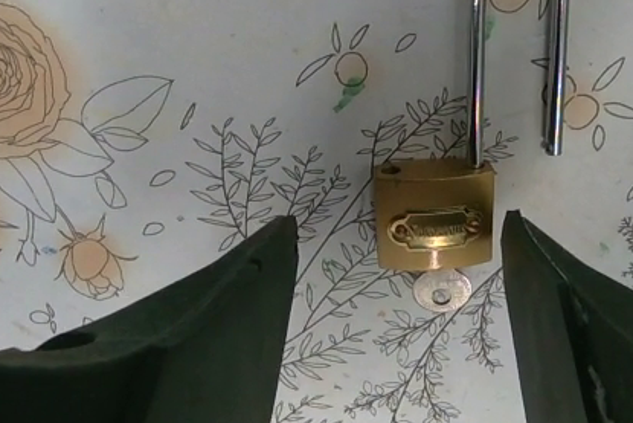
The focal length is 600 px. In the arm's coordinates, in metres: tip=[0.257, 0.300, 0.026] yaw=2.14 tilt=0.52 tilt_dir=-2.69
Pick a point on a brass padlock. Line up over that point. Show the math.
Brass padlock: at (432, 203)
Where the gripper would land: (399, 227)
Gap right in the picture ≈ 0.008 m
Gap up in the picture ≈ 0.007 m
Picture right, in the arm's axes = (cos(yaw), sin(yaw)) = (cos(2.14), sin(2.14)) = (-0.539, 0.842)
Picture up, in the arm's axes = (-sin(yaw), cos(yaw)) = (-0.842, -0.539)
Move = gap right × picture right + gap up × picture up = 0.008 × (-0.539, 0.842) + 0.007 × (-0.842, -0.539) = (-0.010, 0.003) m
New position = tip + move = (0.257, 0.300) + (-0.010, 0.003) = (0.247, 0.303) m
Distance to move = √((-0.010)² + 0.003²) = 0.010 m
Already lined up (within 0.02 m)? 0.010 < 0.02, so yes
